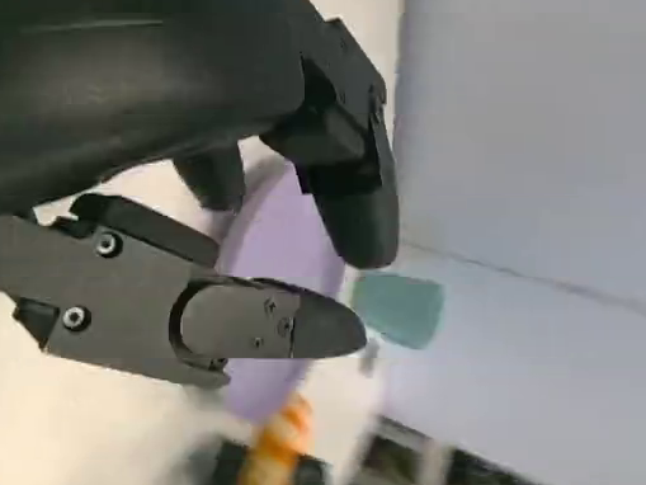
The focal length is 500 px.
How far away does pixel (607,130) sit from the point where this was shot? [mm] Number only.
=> 527
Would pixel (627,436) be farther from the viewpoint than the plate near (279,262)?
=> Yes.
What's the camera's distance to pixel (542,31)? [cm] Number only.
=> 50.6
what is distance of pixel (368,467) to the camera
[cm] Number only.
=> 283.6
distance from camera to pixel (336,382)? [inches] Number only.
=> 26.6
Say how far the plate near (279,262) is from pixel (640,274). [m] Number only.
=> 0.450
